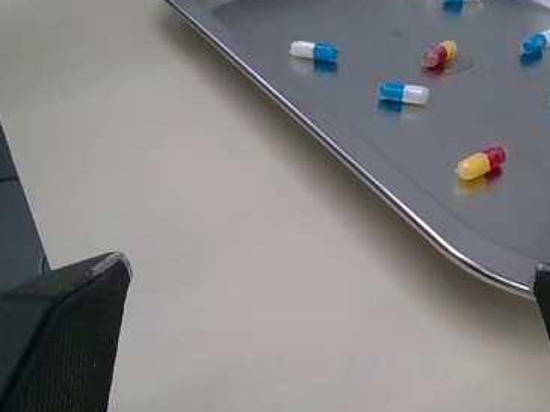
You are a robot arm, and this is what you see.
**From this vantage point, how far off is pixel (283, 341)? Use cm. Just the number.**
16.8

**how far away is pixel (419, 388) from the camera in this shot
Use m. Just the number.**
0.153

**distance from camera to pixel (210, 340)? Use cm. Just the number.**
17.0

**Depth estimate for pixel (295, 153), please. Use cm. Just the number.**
23.9

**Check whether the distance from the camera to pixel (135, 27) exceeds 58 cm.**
no

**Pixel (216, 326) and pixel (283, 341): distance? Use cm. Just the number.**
2.1

